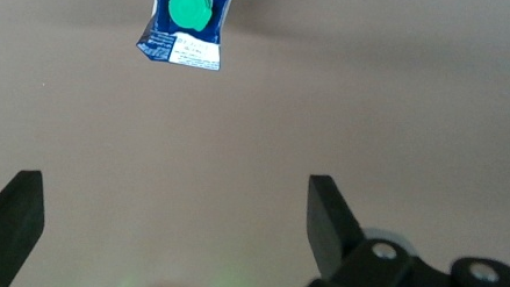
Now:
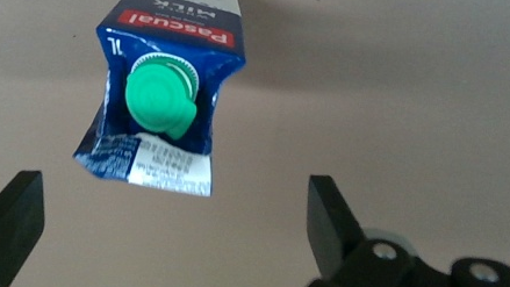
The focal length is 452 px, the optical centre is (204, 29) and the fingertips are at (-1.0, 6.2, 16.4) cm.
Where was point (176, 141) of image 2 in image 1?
[199, 33]
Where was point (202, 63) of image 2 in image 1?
out of view
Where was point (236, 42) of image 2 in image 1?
out of view
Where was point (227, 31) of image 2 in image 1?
out of view
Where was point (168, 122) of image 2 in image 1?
[194, 22]
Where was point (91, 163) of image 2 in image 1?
[147, 49]
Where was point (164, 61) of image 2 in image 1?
out of view
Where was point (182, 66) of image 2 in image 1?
out of view
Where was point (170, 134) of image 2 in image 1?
[195, 28]
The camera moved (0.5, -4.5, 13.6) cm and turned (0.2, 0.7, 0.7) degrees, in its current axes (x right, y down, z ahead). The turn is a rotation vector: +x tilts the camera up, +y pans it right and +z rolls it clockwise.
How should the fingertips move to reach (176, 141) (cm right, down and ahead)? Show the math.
Match in image 1: (199, 33)
Lens distortion: small
Corrected for the turn = (199, 33) rotated by (-0.2, -0.7, -0.7) degrees = (194, 35)
Shift in y = 35 − 141 = -106 px
Pixels from centre = 35 − 29 = 6 px
Depth = (focal length × move down − pixels from centre × move ahead) ÷ shift = (452 × (-4.5) − 6 × 13.6) ÷ (-106) = (-2034 − 81.6) ÷ (-106) = -2115.6 ÷ (-106) = 20.0 cm
Right of the camera = (x − centre x) × depth ÷ focal length = (176 − 204) × 20.0 ÷ 452 = -1.2 cm
Down from the camera = (y − centre y) × depth ÷ focal length = (141 − 29) × 20.0 ÷ 452 = 5.0 cm
From the fingertips = (right, down, depth) − fingertips = (-1.2, 5.0, 20.0) − (-1.0, 6.2, 16.4) = (-0.2, -1.2, 3.6) cm
Between the fingers? no
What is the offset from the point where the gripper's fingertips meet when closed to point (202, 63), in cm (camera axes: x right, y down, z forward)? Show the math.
Match in image 1: out of view, so can't triangulate
Depth by eye ≈ 21.1 cm
Right of the camera = (x − centre x) × depth ÷ focal length = (202 − 204) × 21.1 ÷ 452 = -0.1 cm
Down from the camera = (y − centre y) × depth ÷ focal length = (63 − 29) × 21.1 ÷ 452 = 1.6 cm
From the fingertips = (right, down, depth) − fingertips = (-0.1, 1.6, 21.1) − (-1.0, 6.2, 16.4) = (0.9, -4.6, 4.7) cm
Between the fingers? no
